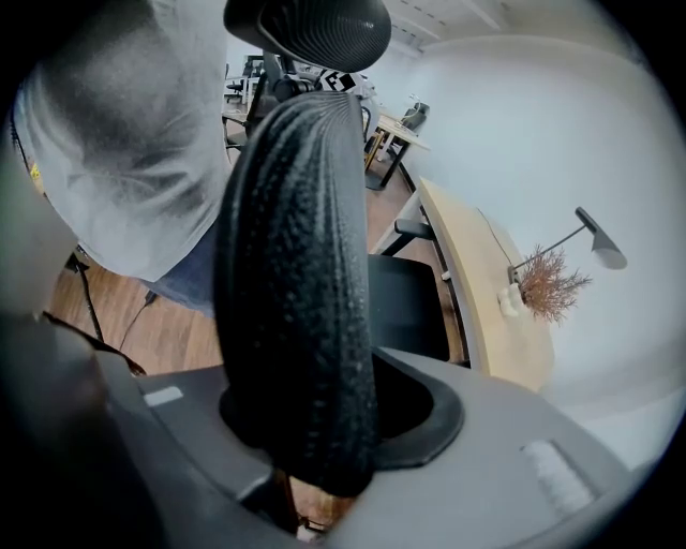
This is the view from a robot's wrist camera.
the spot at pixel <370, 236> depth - 1.42 m.
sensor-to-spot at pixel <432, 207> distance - 0.56 m.
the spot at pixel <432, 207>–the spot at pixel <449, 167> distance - 1.57 m.
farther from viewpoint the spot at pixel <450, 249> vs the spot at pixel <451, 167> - The spot at pixel <451, 167>.
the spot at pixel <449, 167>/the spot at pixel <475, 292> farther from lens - The spot at pixel <449, 167>.
